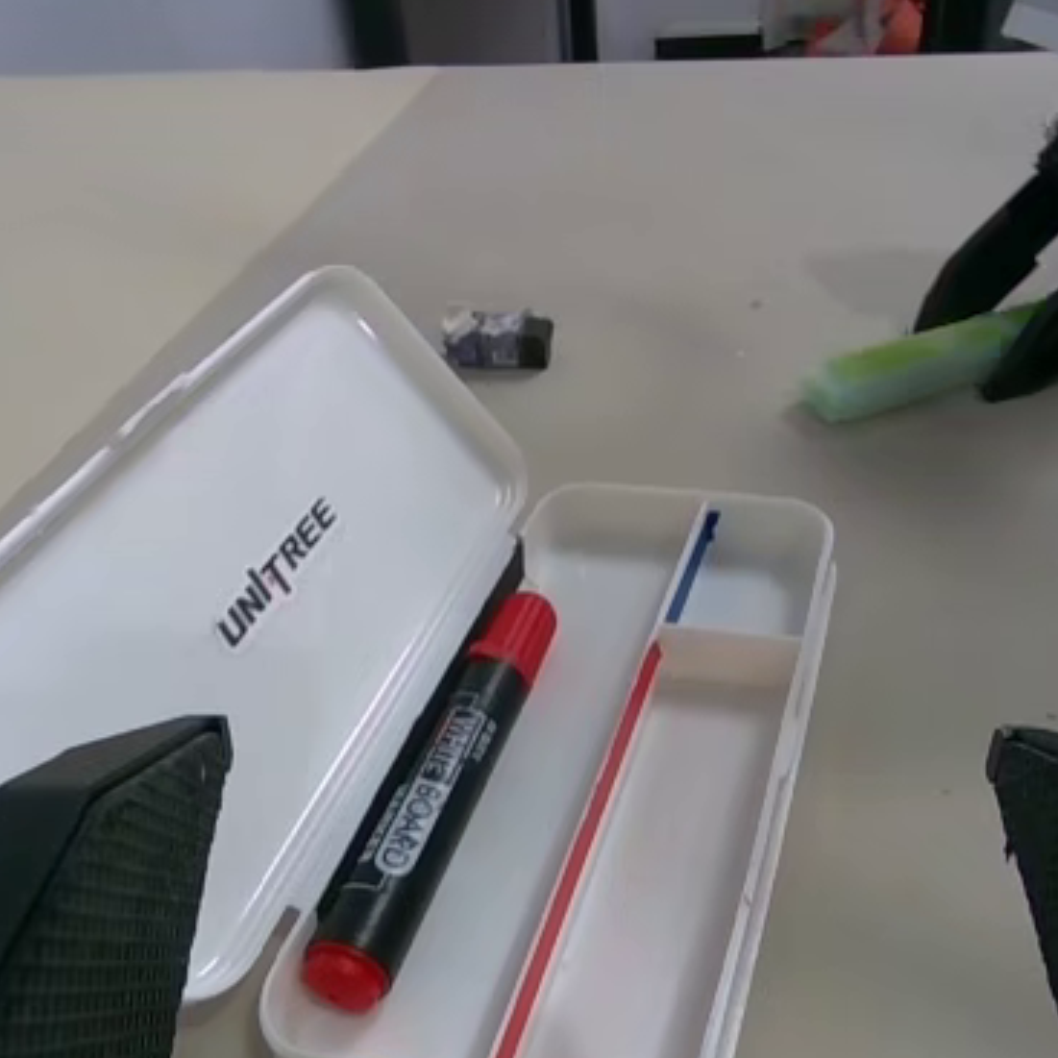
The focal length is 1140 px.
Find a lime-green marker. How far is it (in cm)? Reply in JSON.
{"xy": [906, 370], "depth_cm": 35.8}
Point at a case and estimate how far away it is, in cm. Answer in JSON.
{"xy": [281, 552], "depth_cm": 25.0}
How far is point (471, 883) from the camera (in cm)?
25.6
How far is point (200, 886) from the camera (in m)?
0.096
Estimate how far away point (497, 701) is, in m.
0.267
